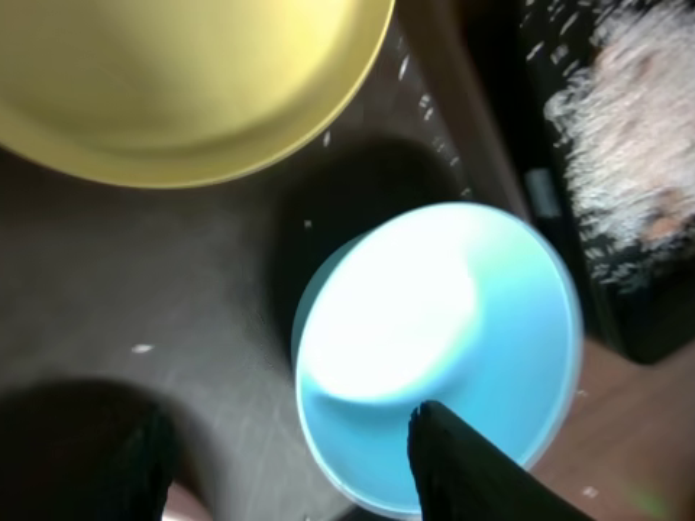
Question: Which horizontal direction in the frame leads the black tray at (x=650, y=319) to the yellow plate at (x=145, y=93)?
Options: right | left
Answer: left

Question: Looking at this image, is the yellow plate at (x=145, y=93) placed to the right or the left of the light blue bowl at (x=503, y=377)?
Options: right | left
Answer: left

Question: Say whether the light blue bowl at (x=503, y=377) appears up or down from the yellow plate at (x=145, y=93) in the image.
Options: up | down
Answer: down

